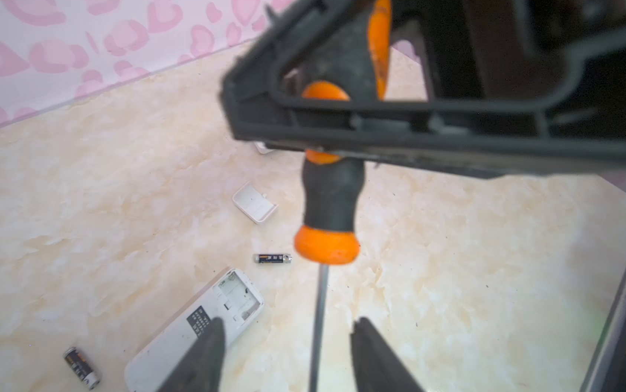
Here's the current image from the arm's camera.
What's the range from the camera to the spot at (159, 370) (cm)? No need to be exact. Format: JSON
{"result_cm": 22}
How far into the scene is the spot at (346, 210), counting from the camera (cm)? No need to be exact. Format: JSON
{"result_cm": 7}
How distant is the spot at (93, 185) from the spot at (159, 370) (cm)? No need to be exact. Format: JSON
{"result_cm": 25}
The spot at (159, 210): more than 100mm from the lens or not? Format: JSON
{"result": true}
